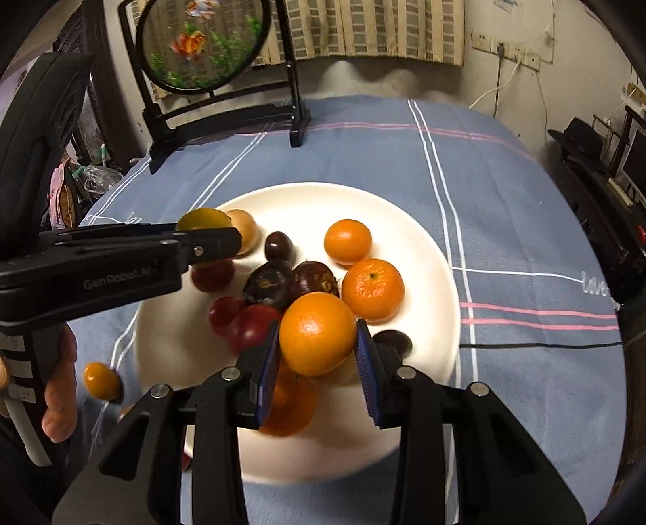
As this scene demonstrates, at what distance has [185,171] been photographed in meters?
0.384

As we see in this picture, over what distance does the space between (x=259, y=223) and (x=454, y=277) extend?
0.193m

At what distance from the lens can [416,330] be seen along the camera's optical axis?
0.528ft

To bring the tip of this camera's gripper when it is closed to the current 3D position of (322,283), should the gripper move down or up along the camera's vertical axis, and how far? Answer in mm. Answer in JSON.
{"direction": "up", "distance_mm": 24}

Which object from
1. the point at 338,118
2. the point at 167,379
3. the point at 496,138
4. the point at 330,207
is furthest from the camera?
the point at 338,118

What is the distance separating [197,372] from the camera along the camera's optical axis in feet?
0.541

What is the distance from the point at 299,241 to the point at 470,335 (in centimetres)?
17.0

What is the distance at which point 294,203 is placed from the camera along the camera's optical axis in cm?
24.7

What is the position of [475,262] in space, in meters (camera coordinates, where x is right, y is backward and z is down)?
(0.139, -0.192, -0.002)

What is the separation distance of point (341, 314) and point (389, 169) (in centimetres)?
24.4

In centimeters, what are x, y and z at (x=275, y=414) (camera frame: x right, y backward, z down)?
(-2.3, -11.2, 7.8)

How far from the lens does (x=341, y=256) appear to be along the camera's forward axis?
0.191 m

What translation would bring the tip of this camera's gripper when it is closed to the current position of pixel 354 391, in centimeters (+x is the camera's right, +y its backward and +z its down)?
(2.2, -1.9, 4.7)

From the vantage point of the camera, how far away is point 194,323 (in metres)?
0.193

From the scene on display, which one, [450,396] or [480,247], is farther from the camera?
[480,247]

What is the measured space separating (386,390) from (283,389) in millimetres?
68

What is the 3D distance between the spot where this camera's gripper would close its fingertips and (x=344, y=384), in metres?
0.051

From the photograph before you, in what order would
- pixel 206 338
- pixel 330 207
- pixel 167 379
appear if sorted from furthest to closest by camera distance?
pixel 330 207 > pixel 206 338 > pixel 167 379

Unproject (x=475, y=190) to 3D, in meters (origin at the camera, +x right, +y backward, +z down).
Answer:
(0.186, -0.248, -0.090)

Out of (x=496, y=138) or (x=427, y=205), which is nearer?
(x=427, y=205)

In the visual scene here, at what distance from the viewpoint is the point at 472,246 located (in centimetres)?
20.3

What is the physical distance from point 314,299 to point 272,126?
0.480 meters

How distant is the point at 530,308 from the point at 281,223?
0.249 metres

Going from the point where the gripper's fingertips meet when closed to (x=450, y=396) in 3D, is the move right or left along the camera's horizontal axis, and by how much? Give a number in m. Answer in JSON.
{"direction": "right", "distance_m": 0.042}

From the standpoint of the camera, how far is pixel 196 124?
1.407 ft

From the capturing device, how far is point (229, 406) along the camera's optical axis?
0.202 ft

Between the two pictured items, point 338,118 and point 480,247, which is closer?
point 480,247
